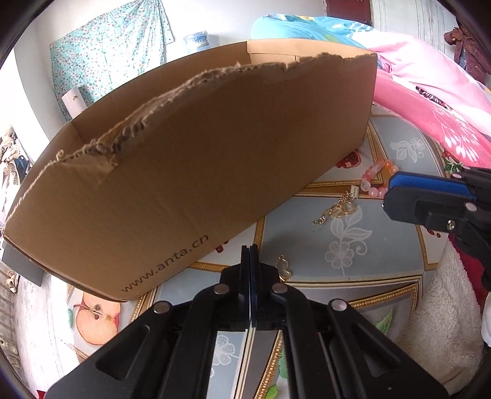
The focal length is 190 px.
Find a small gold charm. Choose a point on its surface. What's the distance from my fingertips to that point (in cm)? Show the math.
Where the fingertips would meet: at (245, 256), depth ≈ 13.1 cm
Small gold charm: at (284, 268), depth ≈ 12.1 cm
Forward = object depth - fingertip depth = 12.1 - 13.1 = -1.0 cm
Right of the fingertips ≈ 2.6 cm
Down from the fingertips ≈ 0.7 cm
Straight-line distance = √(forward² + right² + down²) = √((-1.0)² + 2.6² + 0.7²) = 2.9 cm
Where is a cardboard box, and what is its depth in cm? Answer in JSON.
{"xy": [199, 172], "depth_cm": 8.4}
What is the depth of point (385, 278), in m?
0.100
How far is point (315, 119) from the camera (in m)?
0.107
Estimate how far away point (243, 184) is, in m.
0.109
